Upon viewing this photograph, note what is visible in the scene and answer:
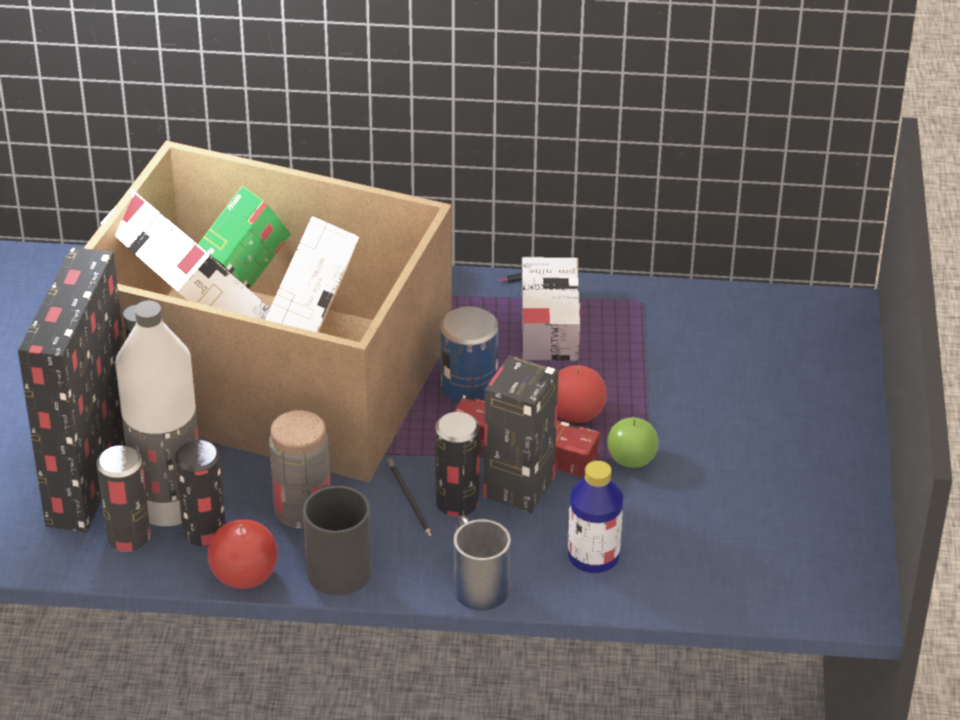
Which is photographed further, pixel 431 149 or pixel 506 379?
pixel 431 149

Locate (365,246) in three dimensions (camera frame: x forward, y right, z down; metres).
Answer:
(3.191, -0.150, -0.149)

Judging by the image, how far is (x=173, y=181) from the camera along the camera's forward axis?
323.5 cm

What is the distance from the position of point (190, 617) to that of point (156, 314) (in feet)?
3.866

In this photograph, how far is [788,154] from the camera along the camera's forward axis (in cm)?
341.9

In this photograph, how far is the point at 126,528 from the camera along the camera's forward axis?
2.917 metres

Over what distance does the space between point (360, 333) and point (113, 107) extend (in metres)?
0.527

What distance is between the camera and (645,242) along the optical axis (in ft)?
11.624

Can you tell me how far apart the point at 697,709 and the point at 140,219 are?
1.241 metres

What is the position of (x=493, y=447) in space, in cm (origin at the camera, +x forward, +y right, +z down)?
(296.0, 1.6, 10.6)

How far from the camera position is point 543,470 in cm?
299.6

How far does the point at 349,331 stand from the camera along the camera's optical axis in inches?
128.09

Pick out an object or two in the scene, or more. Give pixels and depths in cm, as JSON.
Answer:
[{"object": "bottle", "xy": [157, 406], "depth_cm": 285.2}, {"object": "box", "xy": [520, 433], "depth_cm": 292.4}]

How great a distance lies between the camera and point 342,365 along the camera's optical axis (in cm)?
292.5

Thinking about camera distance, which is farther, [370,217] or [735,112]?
[735,112]

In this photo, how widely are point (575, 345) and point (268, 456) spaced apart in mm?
436

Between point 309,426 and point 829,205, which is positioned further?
point 829,205

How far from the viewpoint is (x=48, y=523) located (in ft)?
9.760
